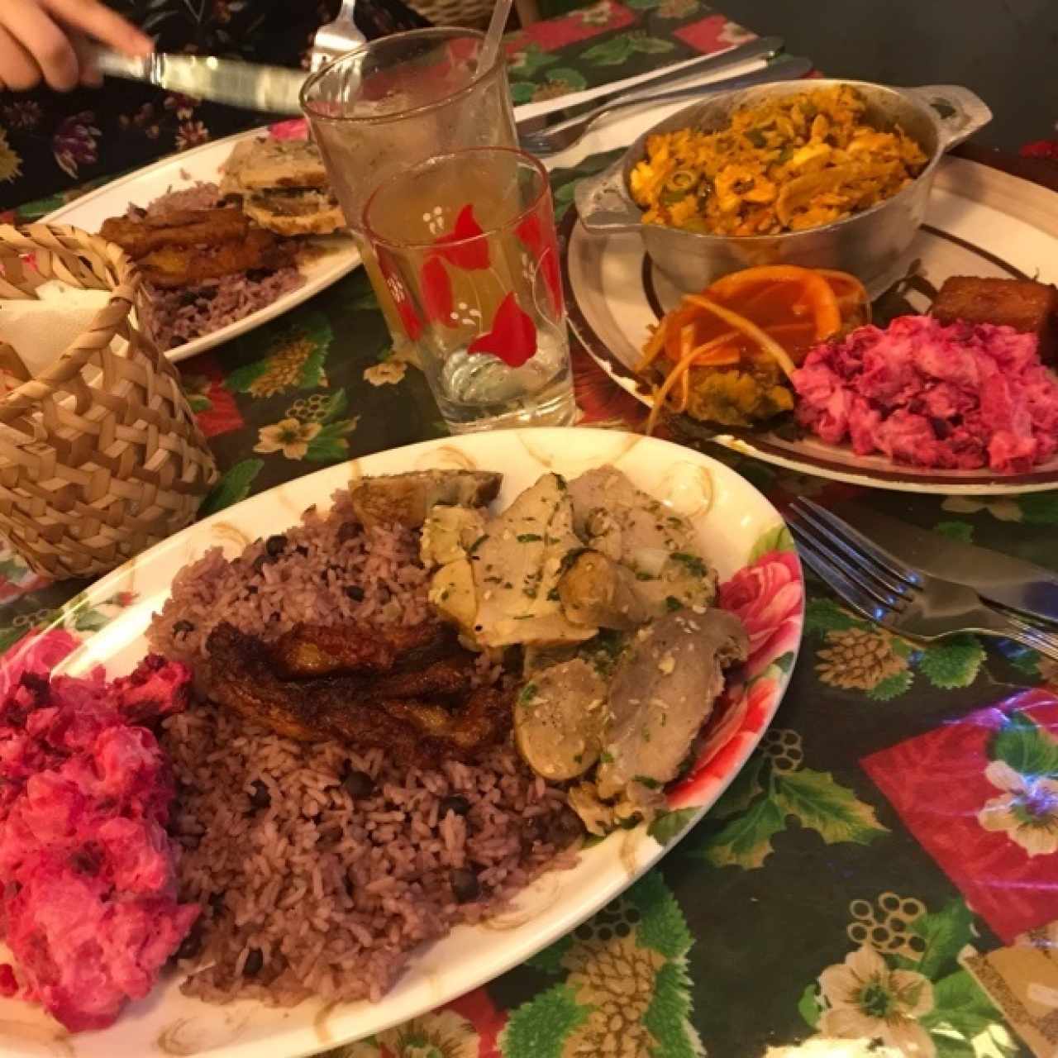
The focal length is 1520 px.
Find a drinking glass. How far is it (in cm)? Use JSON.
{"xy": [403, 117], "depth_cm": 56.9}
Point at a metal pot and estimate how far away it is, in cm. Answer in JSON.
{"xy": [807, 248], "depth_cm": 57.7}
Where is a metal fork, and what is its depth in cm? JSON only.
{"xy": [690, 91], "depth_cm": 74.4}
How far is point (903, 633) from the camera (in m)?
0.50
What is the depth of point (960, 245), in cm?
61.7
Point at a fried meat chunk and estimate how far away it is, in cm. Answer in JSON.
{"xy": [364, 699], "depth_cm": 49.2}
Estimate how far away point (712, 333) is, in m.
0.57
